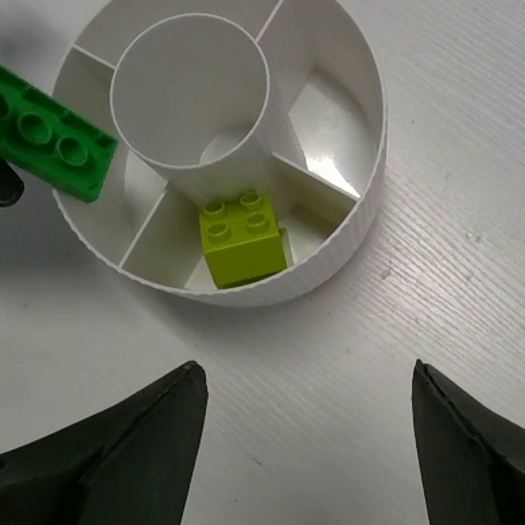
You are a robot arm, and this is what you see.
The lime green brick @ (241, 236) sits 8.7 cm from the gripper's fingertips.
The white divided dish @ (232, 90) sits 16.3 cm from the gripper's fingertips.
